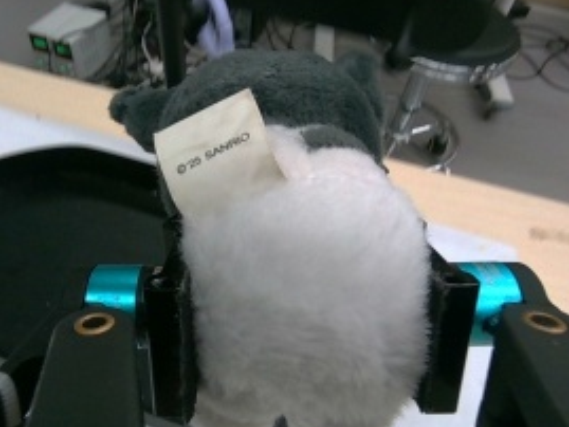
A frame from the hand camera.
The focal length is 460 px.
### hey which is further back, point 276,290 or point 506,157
point 506,157

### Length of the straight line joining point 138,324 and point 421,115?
1464 mm

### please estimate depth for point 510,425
70 mm

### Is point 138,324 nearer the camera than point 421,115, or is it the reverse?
point 138,324

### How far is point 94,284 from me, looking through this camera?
80 mm

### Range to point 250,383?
76 mm

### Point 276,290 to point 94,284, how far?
34 mm

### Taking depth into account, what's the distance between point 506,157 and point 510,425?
1531 mm

